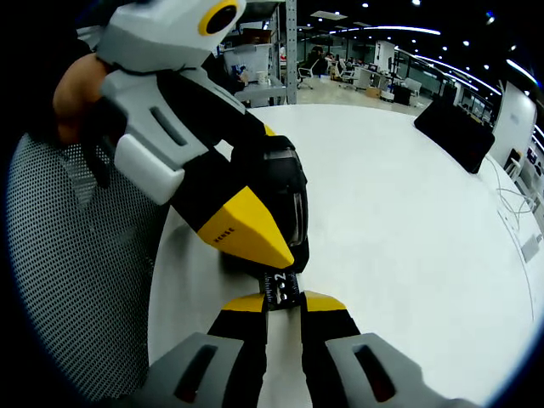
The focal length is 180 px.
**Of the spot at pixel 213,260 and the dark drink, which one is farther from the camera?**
No dark drink in view

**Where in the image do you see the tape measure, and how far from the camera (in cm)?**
285,191, 9.6 cm

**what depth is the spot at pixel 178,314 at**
11.1 cm

